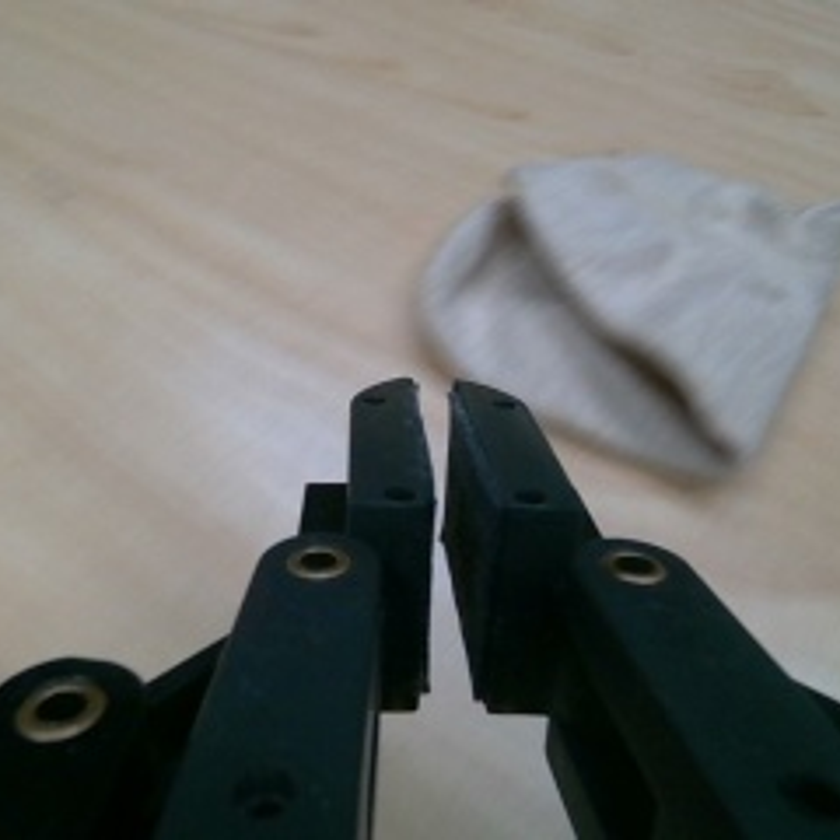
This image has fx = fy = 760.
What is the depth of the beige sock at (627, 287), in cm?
18.0
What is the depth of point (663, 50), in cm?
26.9
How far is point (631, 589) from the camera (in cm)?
6.5
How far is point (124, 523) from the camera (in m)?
0.158
